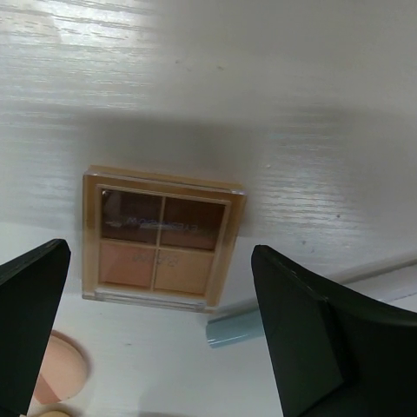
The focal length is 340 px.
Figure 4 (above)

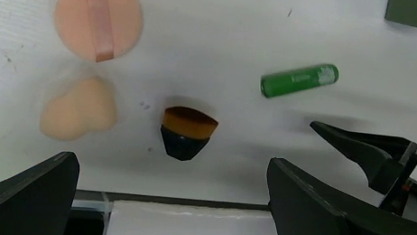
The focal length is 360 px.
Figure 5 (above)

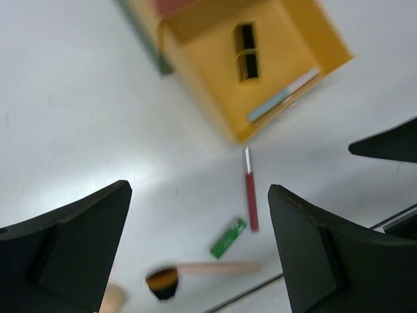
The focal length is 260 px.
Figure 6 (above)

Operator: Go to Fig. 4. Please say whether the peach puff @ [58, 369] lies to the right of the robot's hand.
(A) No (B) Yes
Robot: A
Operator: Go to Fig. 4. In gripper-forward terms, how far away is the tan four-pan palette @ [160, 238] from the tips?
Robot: 0.3 in
